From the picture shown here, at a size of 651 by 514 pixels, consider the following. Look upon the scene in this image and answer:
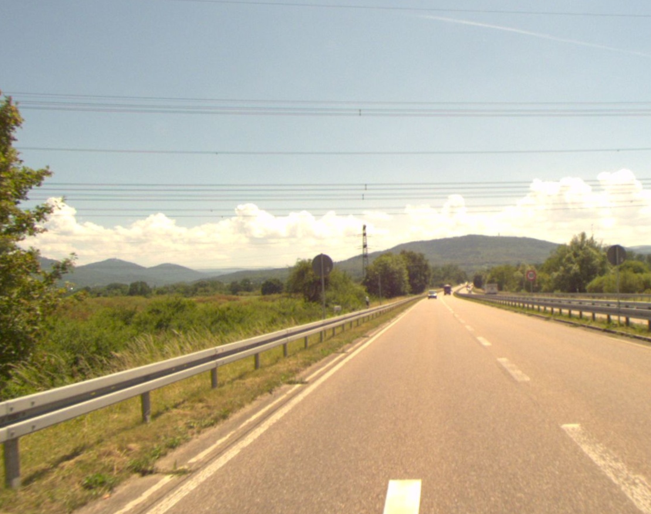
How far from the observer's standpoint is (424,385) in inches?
356

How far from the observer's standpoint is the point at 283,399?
855 cm

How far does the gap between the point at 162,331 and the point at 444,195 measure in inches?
1145

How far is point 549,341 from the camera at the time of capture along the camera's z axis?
13.2 meters

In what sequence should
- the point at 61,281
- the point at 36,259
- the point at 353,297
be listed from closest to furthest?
1. the point at 61,281
2. the point at 36,259
3. the point at 353,297

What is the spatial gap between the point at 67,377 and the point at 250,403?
17883mm

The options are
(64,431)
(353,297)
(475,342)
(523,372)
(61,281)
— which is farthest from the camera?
(353,297)

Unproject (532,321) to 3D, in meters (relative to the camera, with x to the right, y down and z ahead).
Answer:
(8.32, 2.56, 19.77)

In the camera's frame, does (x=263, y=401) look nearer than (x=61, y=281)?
Yes

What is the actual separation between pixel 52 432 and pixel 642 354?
10275 millimetres

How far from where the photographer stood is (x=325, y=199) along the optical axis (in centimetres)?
5142

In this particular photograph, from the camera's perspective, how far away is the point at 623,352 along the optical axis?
10488 mm

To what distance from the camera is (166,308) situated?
43.2 m

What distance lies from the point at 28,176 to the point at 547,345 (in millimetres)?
11033

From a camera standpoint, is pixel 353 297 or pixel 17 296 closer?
pixel 17 296

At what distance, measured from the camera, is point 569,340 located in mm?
13344

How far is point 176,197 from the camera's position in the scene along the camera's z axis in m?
51.9

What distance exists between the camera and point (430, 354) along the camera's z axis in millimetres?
11995

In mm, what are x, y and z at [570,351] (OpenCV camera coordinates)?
(5606, 2135, 11092)

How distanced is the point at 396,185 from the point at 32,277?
122 ft

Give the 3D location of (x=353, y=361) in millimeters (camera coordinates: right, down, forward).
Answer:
(824, 2533, 12888)

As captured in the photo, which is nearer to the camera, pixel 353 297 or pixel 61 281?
pixel 61 281

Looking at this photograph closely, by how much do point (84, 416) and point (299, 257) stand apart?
3660cm
